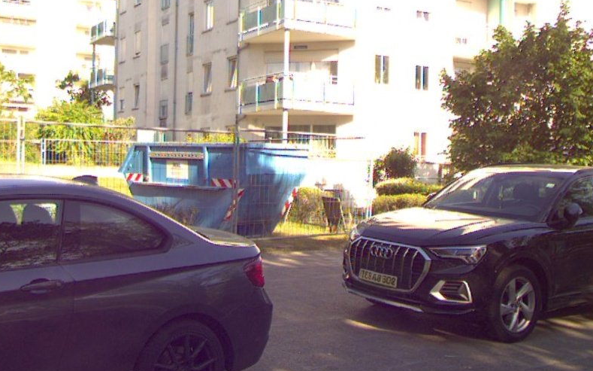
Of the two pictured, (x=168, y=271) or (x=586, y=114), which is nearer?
(x=168, y=271)

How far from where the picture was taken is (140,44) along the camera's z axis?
128 feet

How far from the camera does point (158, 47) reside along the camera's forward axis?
1508 inches

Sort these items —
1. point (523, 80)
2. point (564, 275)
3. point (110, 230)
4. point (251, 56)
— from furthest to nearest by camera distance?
point (251, 56), point (523, 80), point (564, 275), point (110, 230)

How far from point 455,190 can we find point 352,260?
138 cm

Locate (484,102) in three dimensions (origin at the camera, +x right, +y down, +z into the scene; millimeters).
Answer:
(4980, -2153, 20777)

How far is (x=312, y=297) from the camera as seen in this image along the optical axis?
8214 millimetres

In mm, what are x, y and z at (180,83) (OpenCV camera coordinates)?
(-5711, -4792, 35821)

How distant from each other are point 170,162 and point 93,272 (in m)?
10.6

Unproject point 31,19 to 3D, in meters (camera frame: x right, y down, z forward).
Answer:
(-27.76, -16.75, 74.39)

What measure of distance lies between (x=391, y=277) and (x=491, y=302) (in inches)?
35.4

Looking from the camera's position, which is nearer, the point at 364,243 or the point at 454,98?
the point at 364,243

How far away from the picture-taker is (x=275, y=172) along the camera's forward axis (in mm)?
13999

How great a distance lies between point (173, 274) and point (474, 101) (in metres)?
16.1

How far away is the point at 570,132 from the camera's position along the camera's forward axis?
1903 cm

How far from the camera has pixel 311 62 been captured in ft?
97.2

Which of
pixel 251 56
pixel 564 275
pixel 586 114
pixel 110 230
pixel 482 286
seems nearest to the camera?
pixel 110 230

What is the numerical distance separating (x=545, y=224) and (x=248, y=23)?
884 inches

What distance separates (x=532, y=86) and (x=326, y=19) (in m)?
10.4

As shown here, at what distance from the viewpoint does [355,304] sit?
7965 mm

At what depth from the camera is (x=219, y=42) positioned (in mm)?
31468

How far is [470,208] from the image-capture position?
7.60 m

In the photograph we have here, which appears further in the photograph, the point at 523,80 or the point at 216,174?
the point at 523,80
